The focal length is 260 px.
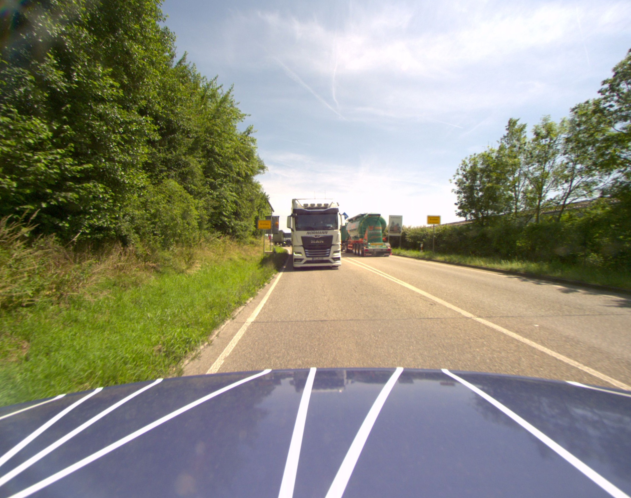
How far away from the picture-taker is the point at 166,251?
832 centimetres

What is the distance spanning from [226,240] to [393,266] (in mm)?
11019

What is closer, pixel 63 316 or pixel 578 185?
pixel 63 316

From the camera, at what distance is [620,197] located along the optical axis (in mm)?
9452

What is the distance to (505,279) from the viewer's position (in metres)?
9.92

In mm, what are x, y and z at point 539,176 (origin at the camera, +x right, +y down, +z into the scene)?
(11730, -3830, 13406)

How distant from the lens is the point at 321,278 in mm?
11260

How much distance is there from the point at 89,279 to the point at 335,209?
11.3 meters

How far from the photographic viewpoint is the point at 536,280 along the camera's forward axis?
354 inches

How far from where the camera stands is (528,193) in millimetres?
14285

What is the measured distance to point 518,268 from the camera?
1137 centimetres

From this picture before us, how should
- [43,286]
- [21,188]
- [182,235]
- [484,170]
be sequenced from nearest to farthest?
[21,188] < [43,286] < [182,235] < [484,170]

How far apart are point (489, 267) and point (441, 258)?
491 centimetres

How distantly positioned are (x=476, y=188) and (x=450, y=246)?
4782 millimetres

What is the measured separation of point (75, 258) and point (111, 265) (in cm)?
82

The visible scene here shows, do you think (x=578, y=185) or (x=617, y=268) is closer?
(x=617, y=268)

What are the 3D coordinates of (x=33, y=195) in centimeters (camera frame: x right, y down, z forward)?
(-527, -100, 471)

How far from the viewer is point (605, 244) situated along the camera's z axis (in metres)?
10.3

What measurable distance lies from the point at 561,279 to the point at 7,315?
13654 mm

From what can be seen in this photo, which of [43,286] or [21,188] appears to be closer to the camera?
[21,188]

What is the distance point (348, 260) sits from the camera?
21061mm

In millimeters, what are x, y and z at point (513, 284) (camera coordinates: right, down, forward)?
(6810, 1210, 8909)

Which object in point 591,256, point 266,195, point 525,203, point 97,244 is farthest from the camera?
point 266,195
